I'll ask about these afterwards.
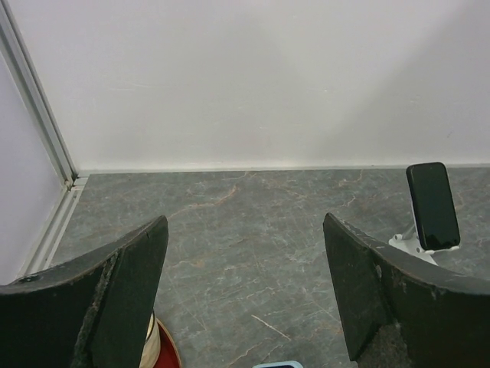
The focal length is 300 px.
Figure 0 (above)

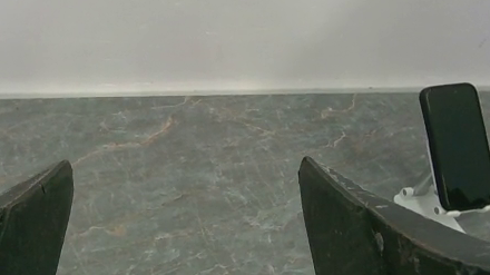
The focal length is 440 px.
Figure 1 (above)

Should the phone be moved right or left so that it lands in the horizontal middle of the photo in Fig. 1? left
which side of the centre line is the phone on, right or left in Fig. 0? right
